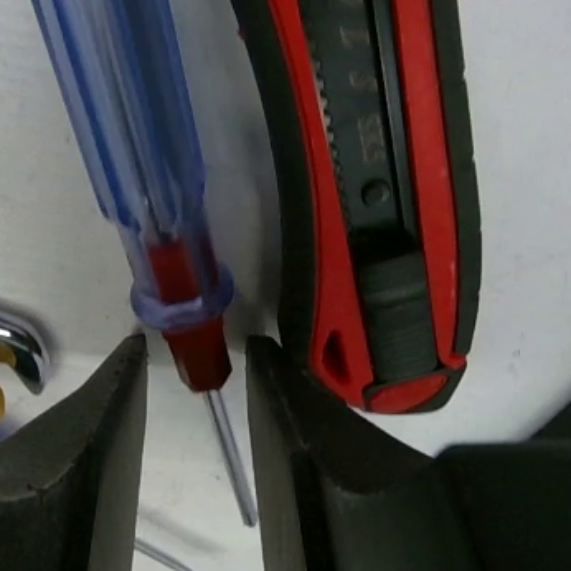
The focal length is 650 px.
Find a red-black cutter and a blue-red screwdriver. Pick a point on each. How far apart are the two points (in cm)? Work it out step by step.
Red-black cutter: at (360, 94), depth: about 10.1 cm
Blue-red screwdriver: at (104, 94), depth: about 9.5 cm
Offset in the image plane: about 3.9 cm
Depth offset = 10.1 - 9.5 = 0.6 cm
Total distance = sqrt(offset in the image plane^2 + depth offset^2) = sqrt(3.9^2 + 0.6^2) = 3.9 cm
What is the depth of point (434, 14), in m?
0.094
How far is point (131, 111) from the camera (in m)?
0.097
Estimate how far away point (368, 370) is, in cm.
13.5
